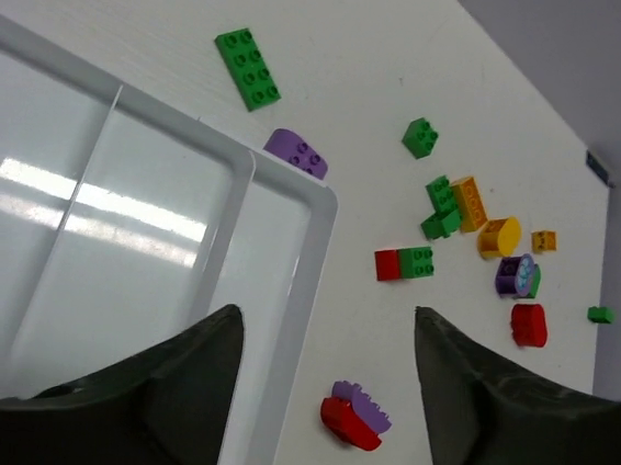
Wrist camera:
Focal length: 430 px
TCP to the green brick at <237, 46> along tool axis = 29.2 cm.
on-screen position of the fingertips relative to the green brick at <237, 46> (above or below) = Below.
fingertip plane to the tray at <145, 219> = 14.4 cm.
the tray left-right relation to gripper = Left.
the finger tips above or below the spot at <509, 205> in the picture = Below.
